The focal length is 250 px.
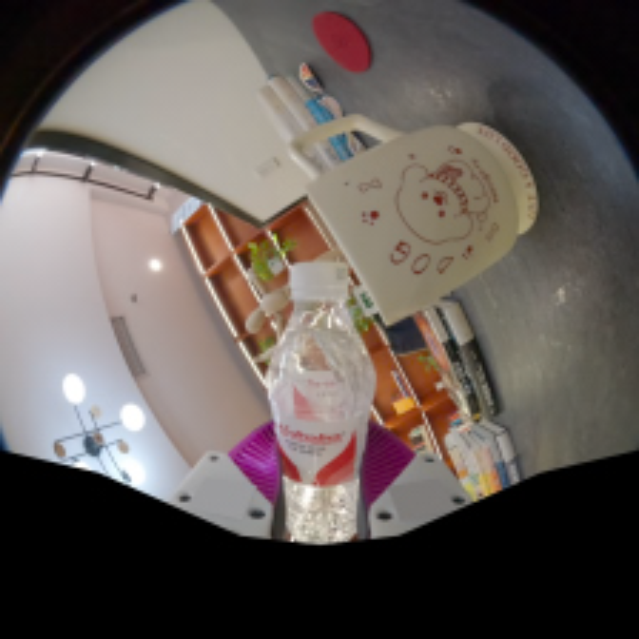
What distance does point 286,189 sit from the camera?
1.079 m

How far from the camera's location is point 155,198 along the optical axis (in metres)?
2.249

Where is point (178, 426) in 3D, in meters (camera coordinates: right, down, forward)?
(-1.056, 0.801, 1.504)

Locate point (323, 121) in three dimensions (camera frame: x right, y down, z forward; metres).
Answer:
(0.005, -0.306, 0.295)

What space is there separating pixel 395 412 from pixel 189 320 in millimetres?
2390

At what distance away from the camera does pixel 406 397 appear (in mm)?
2465

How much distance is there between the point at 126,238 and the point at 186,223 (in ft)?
2.839

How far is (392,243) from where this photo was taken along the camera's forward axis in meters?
0.087

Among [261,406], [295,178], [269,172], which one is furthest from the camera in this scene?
[261,406]

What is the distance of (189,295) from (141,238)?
84.8 centimetres

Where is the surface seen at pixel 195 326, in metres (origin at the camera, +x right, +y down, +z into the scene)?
(-1.236, 0.078, 2.253)

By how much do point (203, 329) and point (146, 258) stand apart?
96.2cm

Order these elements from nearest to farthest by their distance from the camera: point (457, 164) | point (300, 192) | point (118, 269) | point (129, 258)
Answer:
point (457, 164) → point (300, 192) → point (118, 269) → point (129, 258)

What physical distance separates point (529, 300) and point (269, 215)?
1315 millimetres

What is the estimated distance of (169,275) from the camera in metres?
2.202

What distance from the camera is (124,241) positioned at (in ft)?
5.650

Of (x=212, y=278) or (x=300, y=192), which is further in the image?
(x=212, y=278)

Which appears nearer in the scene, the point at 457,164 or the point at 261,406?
the point at 457,164

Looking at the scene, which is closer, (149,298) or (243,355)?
(149,298)

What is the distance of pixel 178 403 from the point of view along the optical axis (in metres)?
1.621

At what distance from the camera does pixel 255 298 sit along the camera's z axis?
102.26 inches

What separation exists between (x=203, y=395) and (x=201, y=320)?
81.3 centimetres

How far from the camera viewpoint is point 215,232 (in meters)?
2.581
